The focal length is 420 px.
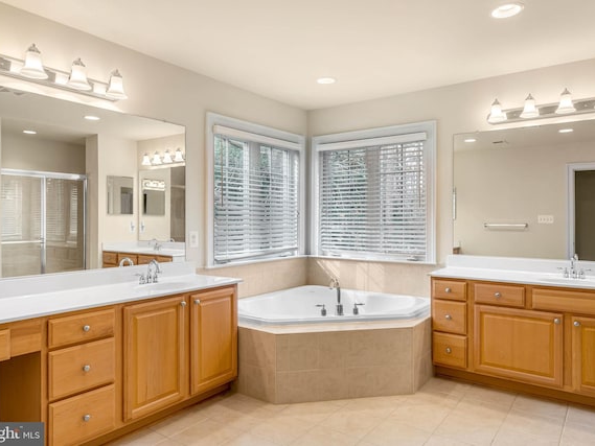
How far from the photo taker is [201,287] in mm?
2807

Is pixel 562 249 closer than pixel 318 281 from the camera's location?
Yes

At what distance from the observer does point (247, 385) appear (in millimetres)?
3061

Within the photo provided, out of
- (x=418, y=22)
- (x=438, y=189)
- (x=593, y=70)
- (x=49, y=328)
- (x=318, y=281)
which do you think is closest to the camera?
(x=49, y=328)

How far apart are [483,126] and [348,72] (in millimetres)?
1262

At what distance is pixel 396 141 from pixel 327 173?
0.87 meters

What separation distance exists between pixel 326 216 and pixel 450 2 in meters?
2.61

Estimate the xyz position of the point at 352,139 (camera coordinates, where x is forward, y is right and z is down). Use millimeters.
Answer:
(4348, 581, -874)

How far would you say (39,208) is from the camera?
252 cm

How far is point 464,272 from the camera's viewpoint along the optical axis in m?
3.39

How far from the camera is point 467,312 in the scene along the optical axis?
3168mm

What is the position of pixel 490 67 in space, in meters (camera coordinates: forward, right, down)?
(3.30, 1.55, -1.25)

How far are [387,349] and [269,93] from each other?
257 cm

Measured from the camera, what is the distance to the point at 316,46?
2947mm

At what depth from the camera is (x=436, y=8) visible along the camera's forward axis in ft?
7.86

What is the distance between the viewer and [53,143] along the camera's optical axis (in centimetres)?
259

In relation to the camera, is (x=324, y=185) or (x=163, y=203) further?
(x=324, y=185)

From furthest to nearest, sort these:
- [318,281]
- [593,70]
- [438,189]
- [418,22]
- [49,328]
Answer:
[318,281], [438,189], [593,70], [418,22], [49,328]

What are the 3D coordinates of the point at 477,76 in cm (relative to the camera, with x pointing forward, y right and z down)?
(352, 153, -125)

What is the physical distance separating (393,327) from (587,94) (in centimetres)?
230

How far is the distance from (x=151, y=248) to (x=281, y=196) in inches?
65.0

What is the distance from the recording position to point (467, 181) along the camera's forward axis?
364cm

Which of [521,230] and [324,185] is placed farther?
[324,185]
